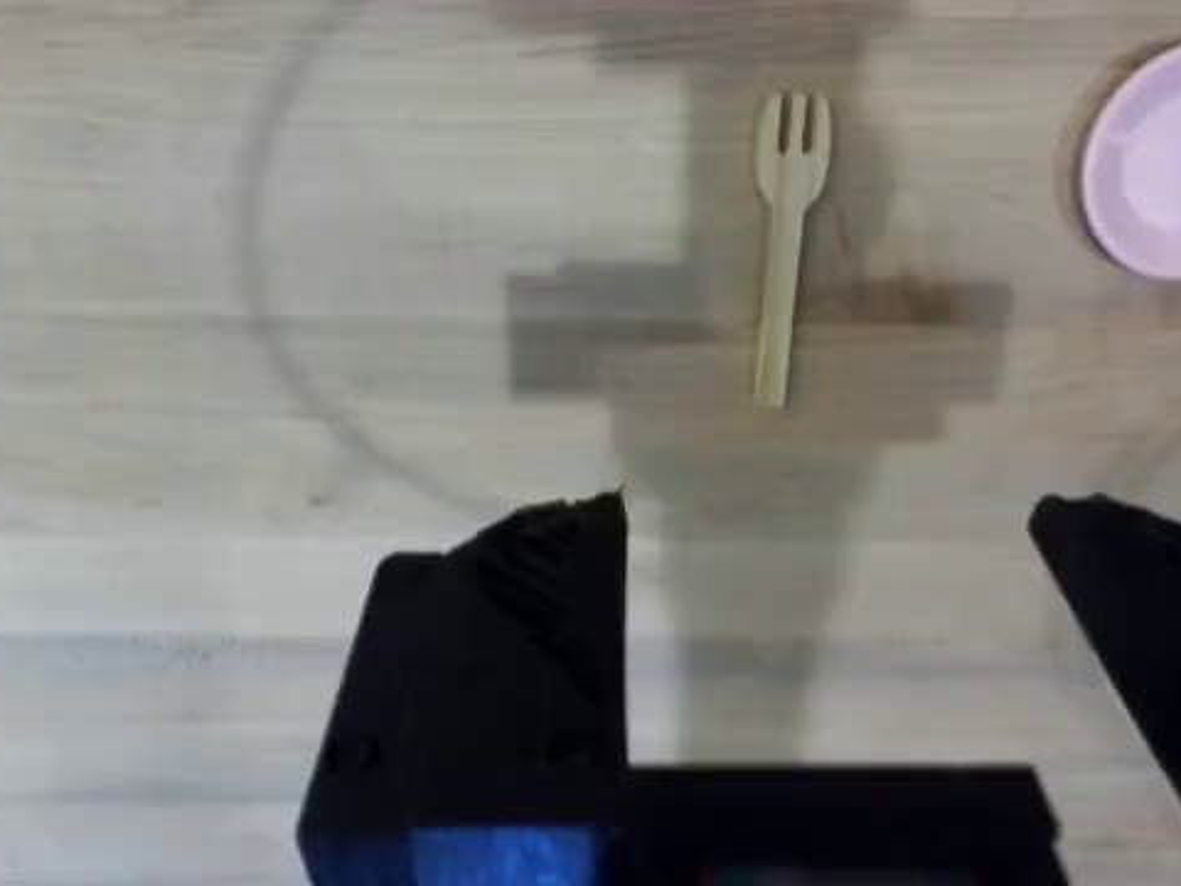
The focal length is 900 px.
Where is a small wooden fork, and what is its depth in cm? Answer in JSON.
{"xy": [795, 119], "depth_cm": 31.6}
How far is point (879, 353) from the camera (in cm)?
34.7
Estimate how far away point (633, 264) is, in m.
0.334
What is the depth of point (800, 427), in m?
0.357
